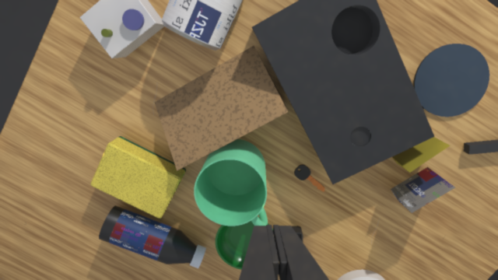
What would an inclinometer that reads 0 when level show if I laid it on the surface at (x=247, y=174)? Roughly 0°.
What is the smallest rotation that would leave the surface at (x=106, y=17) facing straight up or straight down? Roughly 0°.
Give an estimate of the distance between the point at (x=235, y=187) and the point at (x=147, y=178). Roughly 4.7 inches.
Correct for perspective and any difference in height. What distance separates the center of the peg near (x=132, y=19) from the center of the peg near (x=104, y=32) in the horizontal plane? Roughly 1.3 inches.
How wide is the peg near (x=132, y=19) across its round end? Roughly 0.9 inches.
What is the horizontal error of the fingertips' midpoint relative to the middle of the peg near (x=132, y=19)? Roughly 7.3 inches.
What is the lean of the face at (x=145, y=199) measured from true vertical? Roughly 90°.
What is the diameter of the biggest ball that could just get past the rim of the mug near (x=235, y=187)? Roughly 3.2 inches.
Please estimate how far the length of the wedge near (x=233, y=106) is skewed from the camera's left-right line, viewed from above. Roughly 29°.
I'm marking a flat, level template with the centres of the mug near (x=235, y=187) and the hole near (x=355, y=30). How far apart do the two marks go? Roughly 9.0 inches.
